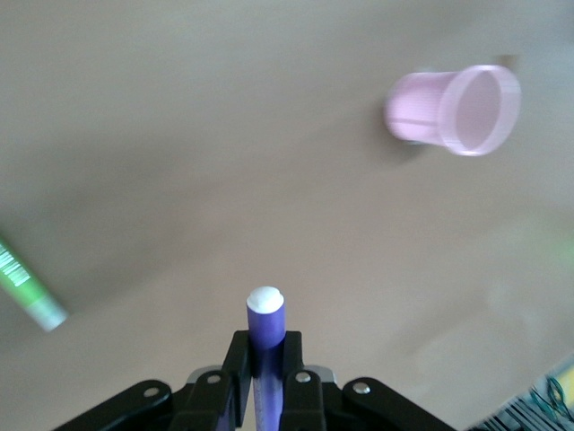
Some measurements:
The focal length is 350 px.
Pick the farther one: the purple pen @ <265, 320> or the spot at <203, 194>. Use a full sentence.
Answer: Depth comparison of the purple pen @ <265, 320> and the spot at <203, 194>: the farther is the spot at <203, 194>.
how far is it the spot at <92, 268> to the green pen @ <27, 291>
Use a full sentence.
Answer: The vector from the spot at <92, 268> to the green pen @ <27, 291> has a length of 59 mm.
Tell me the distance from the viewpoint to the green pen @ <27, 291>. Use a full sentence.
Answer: From the lens, the green pen @ <27, 291> is about 337 mm away.
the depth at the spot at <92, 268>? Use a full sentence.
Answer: The spot at <92, 268> appears at a camera distance of 364 mm.
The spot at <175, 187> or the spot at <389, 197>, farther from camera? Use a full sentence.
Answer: Checking the spot at <175, 187> against the spot at <389, 197>, the farther from the camera turns out to be the spot at <389, 197>.
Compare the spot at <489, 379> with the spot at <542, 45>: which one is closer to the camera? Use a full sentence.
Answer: In this photo, of the spot at <489, 379> and the spot at <542, 45>, the one closer to the camera is the spot at <542, 45>.
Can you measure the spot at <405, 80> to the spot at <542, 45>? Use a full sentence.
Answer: The Euclidean distance from the spot at <405, 80> to the spot at <542, 45> measures 224 mm.
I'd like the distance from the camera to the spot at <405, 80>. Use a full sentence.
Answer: The distance between the camera and the spot at <405, 80> comes out to 417 mm.
